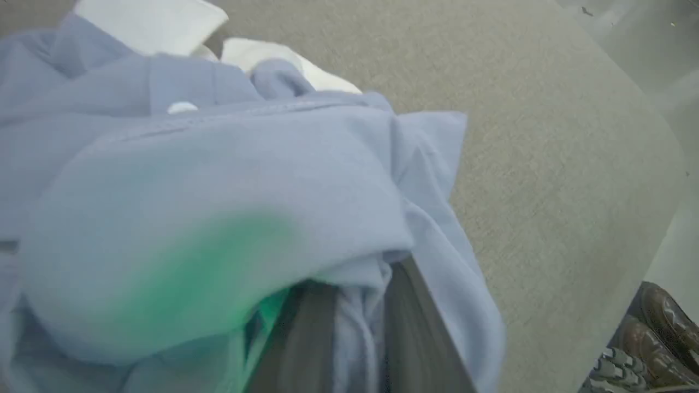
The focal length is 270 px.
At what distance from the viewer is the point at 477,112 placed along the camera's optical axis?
24.2 centimetres

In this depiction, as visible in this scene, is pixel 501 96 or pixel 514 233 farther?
pixel 501 96

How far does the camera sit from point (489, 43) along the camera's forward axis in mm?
295

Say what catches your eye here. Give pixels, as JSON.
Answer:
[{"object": "small white button", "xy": [181, 107]}, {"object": "blue fabric", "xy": [218, 180]}]

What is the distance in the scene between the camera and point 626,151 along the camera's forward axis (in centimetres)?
26.3

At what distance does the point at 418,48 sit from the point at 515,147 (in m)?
0.129

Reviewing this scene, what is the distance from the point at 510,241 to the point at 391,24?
0.224 m

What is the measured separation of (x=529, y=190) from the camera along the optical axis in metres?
0.229

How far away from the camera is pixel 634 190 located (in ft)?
0.848

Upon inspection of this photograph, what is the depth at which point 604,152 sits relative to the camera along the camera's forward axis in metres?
0.269

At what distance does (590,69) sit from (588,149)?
0.087m

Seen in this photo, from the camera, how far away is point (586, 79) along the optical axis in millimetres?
271

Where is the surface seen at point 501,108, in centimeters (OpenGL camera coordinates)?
(14.8, 7.4, -25.6)

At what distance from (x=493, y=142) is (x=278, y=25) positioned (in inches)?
8.15

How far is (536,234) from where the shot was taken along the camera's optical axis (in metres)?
0.216

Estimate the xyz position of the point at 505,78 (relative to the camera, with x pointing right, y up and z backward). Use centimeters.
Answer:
(16.4, 11.2, -27.6)

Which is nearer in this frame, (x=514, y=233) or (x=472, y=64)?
(x=514, y=233)

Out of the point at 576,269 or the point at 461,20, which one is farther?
the point at 461,20
